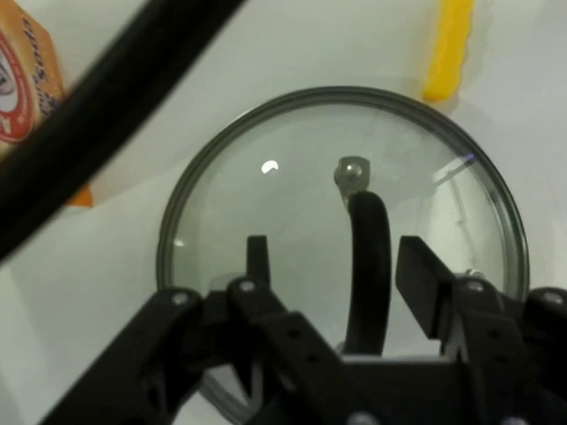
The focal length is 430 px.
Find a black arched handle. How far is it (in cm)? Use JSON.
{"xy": [371, 229], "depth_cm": 14.6}
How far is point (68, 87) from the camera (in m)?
0.21
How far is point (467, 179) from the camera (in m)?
0.21
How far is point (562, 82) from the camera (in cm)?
21.0
